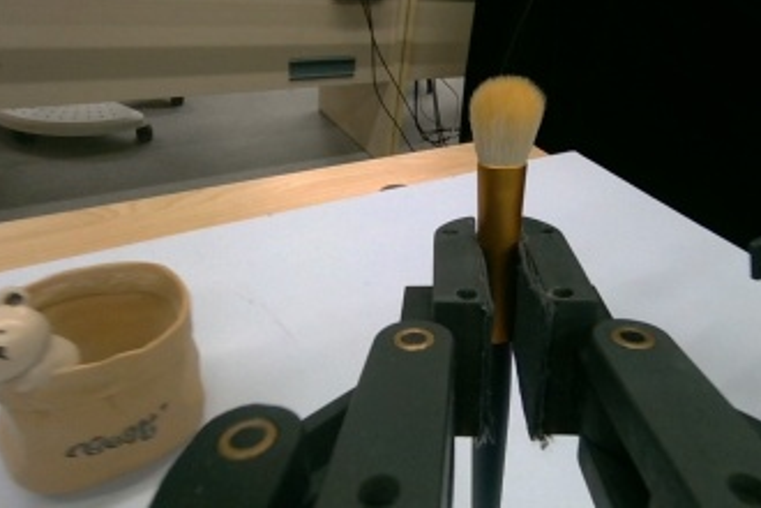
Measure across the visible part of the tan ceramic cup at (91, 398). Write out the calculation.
Real size ≈ 9.6 cm
Endpoints: (55, 276), (115, 478)
Apparent size = √((115 - 55)² + (478 - 276)²) = 211 px
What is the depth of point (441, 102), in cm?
197.3
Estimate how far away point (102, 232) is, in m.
0.41
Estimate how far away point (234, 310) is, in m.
0.33
